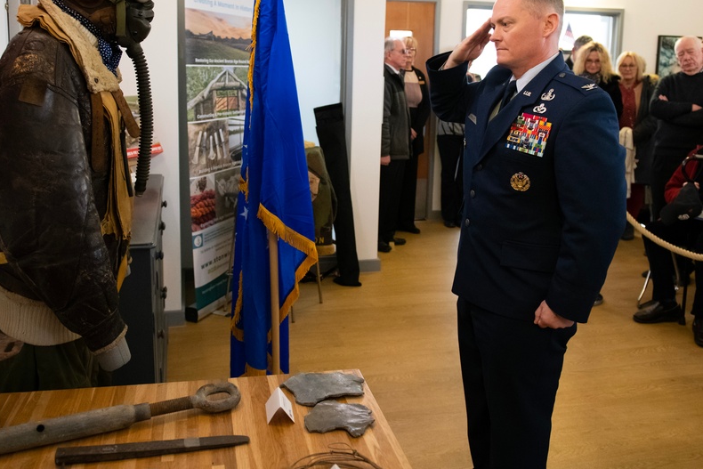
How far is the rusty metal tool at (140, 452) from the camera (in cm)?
121.1
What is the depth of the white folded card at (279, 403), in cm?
135.2
